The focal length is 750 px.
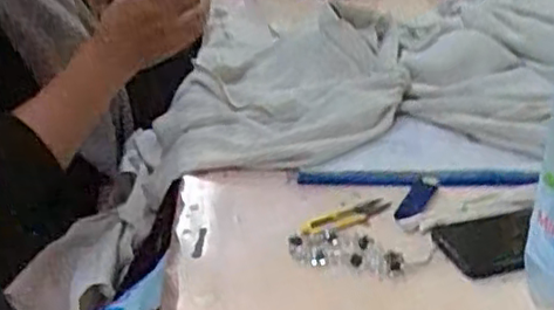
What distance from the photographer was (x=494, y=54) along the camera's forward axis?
2.906ft

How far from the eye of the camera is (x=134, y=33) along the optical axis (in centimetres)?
74.8

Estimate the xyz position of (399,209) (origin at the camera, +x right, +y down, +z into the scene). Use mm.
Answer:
(115, 51, 697)

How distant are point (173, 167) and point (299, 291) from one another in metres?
0.307

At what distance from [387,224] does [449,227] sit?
0.057 metres

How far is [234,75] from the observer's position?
39.29 inches

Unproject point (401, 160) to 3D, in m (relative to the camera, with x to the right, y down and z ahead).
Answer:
(0.130, 0.006, 0.784)

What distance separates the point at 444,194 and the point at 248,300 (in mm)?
233

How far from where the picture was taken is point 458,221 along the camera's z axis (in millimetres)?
671

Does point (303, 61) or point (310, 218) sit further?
point (303, 61)

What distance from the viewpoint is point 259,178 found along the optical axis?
0.773 meters

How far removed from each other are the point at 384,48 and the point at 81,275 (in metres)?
0.448

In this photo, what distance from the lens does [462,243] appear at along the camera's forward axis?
642 millimetres

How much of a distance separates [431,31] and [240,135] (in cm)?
29.9

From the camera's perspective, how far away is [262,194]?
0.747 meters

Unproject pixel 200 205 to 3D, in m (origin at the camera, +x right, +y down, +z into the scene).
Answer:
(-0.072, 0.048, 0.726)

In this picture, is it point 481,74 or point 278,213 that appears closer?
point 278,213

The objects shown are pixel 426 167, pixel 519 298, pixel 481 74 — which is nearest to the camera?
pixel 519 298

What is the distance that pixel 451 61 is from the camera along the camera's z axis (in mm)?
890

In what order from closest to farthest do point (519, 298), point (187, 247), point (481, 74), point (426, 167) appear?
point (519, 298), point (187, 247), point (426, 167), point (481, 74)

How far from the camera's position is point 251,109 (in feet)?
2.867

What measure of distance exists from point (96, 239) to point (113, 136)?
20.1 cm

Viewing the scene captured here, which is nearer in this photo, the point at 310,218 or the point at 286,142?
the point at 310,218
